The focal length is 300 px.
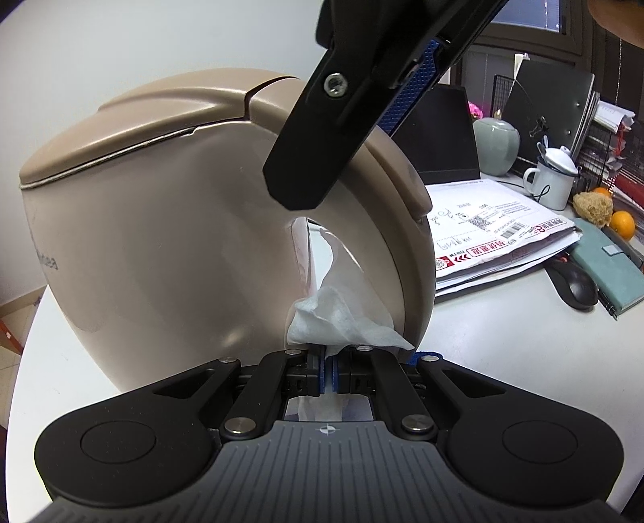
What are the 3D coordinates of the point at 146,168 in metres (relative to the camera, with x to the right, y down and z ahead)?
(-0.060, -0.035, 0.087)

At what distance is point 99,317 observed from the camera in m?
0.12

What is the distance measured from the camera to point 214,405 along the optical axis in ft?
0.23

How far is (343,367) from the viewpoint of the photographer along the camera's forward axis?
0.341ft

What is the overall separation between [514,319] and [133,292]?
36.4cm

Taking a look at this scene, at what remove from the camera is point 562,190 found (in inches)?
20.23

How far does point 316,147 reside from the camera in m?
0.08

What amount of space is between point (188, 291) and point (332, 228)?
2.55 inches

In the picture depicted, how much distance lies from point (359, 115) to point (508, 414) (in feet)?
0.27

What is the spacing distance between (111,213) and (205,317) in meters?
0.06

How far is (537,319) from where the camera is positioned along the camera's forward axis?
29.3cm

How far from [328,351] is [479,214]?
0.41 m

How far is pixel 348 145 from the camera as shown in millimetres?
76

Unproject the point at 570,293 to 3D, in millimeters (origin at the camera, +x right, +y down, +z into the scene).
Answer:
(345, 30, 310)

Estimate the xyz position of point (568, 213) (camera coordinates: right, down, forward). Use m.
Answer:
(0.599, -0.140, 0.536)

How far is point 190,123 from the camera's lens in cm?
8.4

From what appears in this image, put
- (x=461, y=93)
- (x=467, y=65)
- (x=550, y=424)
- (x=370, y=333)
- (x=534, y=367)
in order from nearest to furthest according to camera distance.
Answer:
(x=550, y=424)
(x=370, y=333)
(x=534, y=367)
(x=461, y=93)
(x=467, y=65)

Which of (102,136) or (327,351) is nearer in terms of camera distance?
(102,136)

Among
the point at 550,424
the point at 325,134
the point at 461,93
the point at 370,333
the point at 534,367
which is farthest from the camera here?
the point at 461,93

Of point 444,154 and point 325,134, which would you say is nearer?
point 325,134

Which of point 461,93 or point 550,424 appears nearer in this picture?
point 550,424

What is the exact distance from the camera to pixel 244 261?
115 millimetres

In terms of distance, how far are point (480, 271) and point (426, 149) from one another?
0.30m
